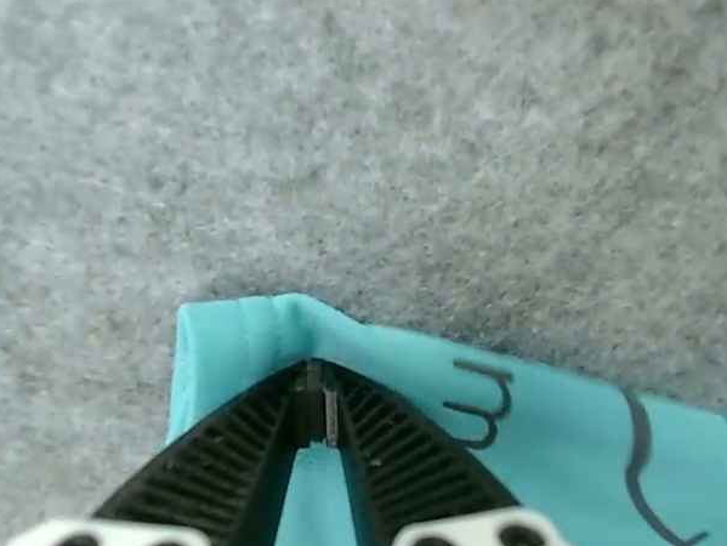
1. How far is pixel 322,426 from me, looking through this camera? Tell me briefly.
Close to 4 inches.
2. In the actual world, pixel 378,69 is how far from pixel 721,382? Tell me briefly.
4 inches or so.
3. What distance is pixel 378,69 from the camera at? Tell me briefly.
The depth is 4 inches.
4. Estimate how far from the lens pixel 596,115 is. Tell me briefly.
I'd say 4 inches.
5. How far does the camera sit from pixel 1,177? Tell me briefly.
Maybe 4 inches.
